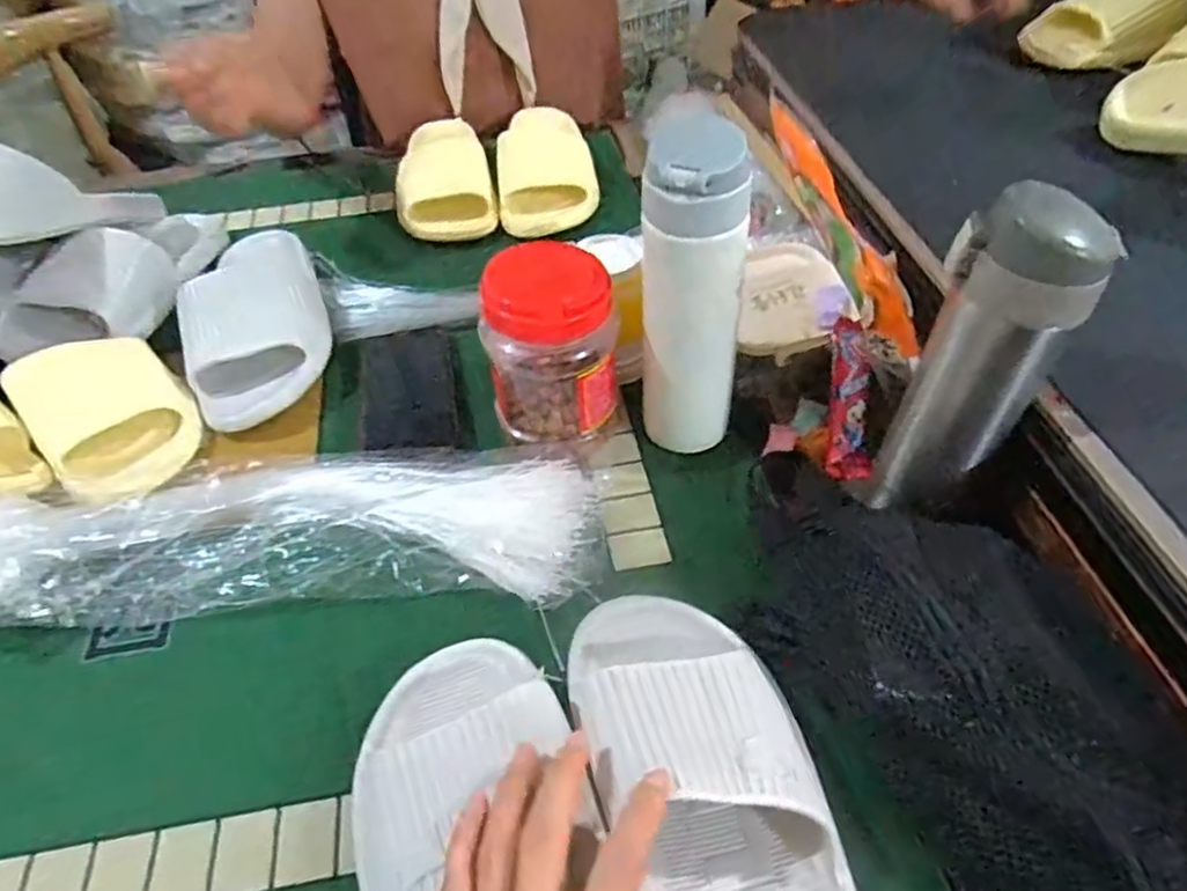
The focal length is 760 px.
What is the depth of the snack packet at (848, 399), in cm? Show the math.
Opposite edges: (848, 317), (848, 481)
Physical size across the line of sight: about 11.7 cm
Size in the image = 481 - 317 = 164 px
Depth = focal length * physical size / size in the image = 760 * 11.7 / 164 = 54.2 cm
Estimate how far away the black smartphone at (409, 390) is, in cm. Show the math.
Opposite edges: (409, 332), (409, 448)
Physical size across the line of sight: about 9.5 cm
Size in the image = 448 - 332 = 116 px
Depth = focal length * physical size / size in the image = 760 * 9.5 / 116 = 62.2 cm
